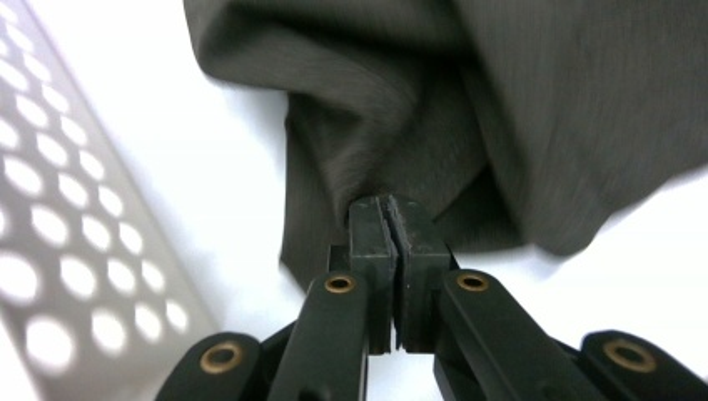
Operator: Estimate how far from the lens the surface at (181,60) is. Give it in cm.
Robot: 15.6cm.
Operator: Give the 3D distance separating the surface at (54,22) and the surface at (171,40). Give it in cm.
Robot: 5.7cm.
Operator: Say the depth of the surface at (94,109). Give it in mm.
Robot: 152mm.
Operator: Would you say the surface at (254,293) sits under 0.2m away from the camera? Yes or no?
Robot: Yes.
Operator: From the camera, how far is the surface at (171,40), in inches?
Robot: 6.2in.
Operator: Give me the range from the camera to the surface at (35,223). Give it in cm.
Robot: 8.2cm.
